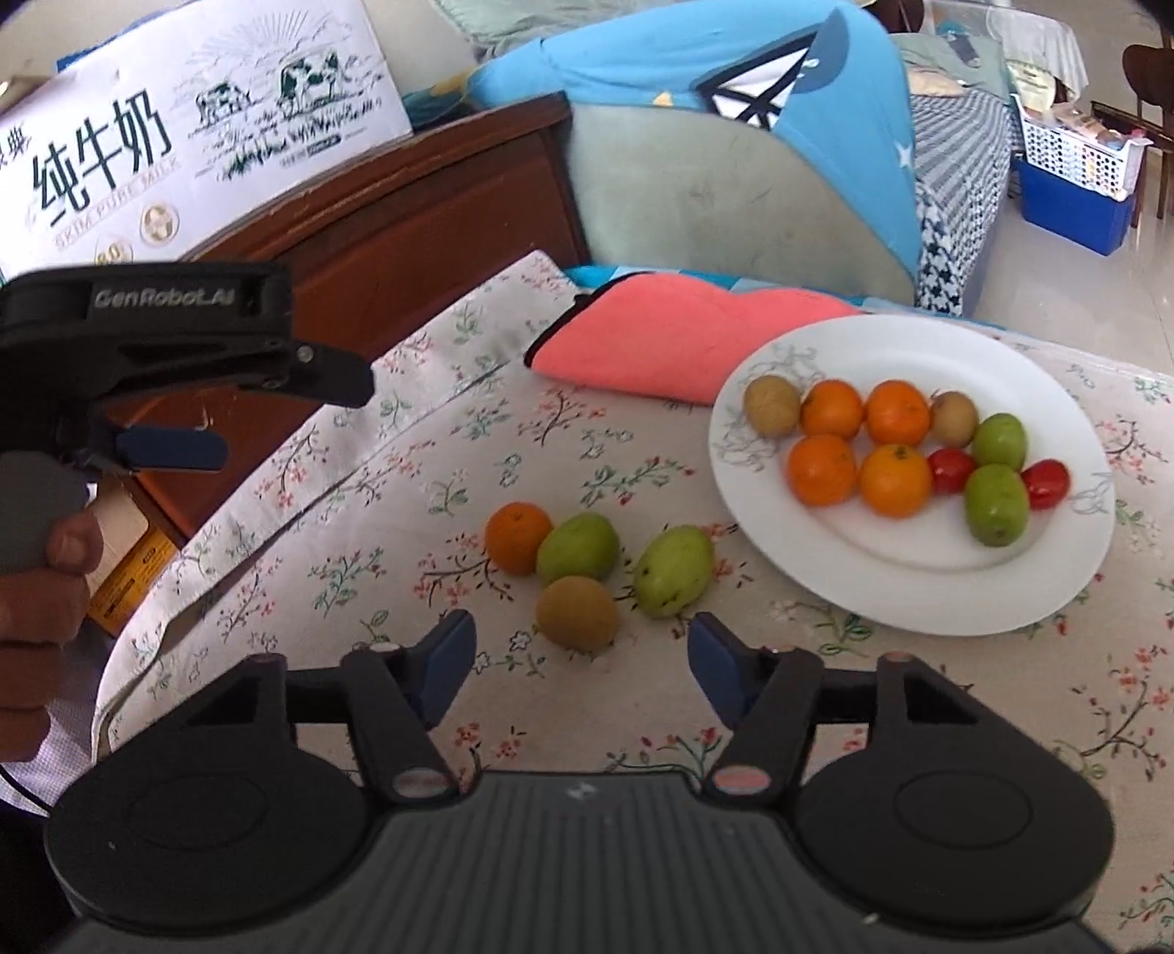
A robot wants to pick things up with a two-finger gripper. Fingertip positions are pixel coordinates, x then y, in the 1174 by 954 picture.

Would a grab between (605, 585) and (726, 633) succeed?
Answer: No

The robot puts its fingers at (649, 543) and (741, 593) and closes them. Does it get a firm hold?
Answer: Yes

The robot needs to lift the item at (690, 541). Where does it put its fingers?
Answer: [[633, 561], [728, 607]]

